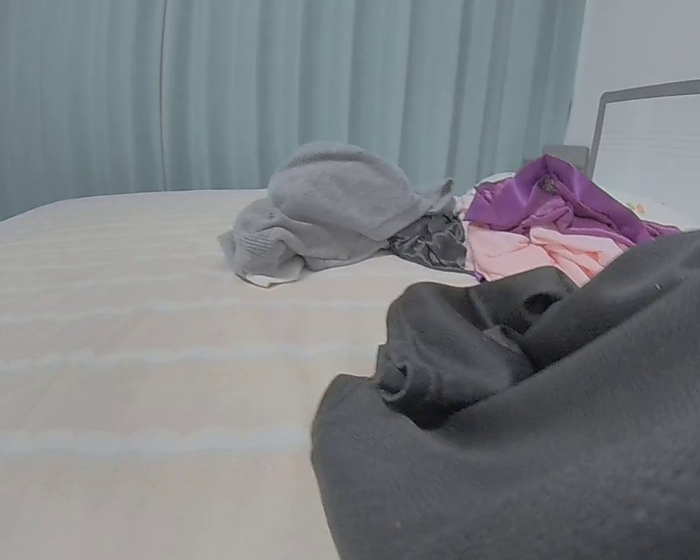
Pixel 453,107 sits 5 ft from the camera.
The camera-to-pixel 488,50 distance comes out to 4 ft.
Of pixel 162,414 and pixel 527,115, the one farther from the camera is pixel 527,115.
